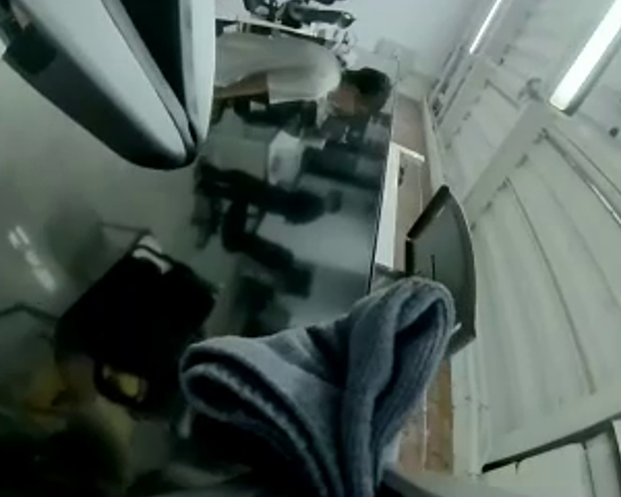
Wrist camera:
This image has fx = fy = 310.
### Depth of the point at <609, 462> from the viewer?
48.6 cm, roughly.

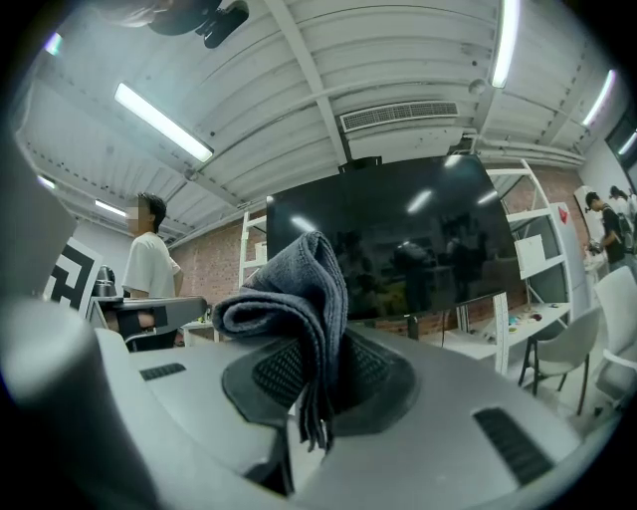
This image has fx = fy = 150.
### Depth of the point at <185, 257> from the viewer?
285.4 cm, roughly.

